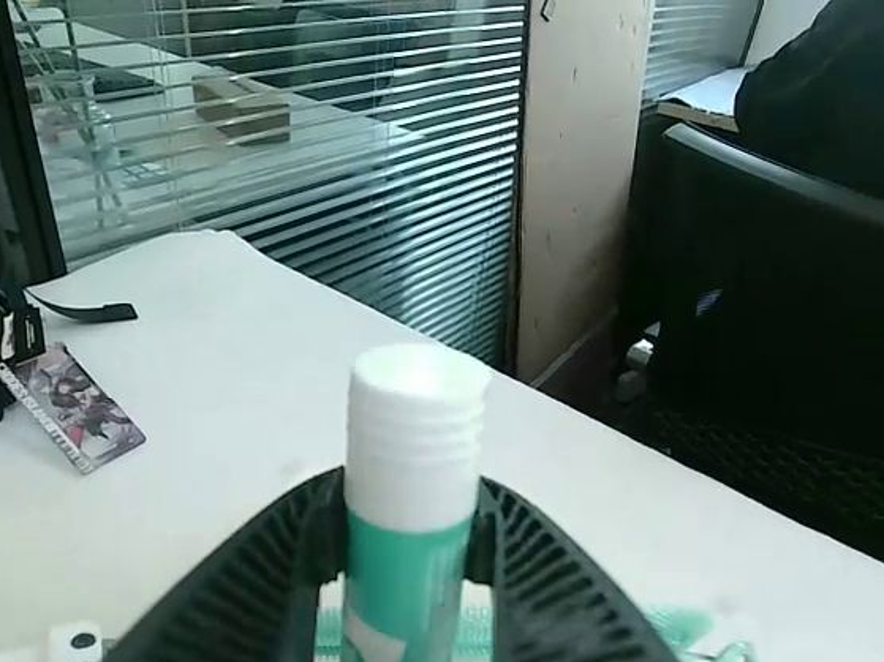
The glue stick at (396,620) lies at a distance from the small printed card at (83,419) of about 43.9 centimetres.
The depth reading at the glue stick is 12.6 centimetres.
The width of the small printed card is 4.5 centimetres.
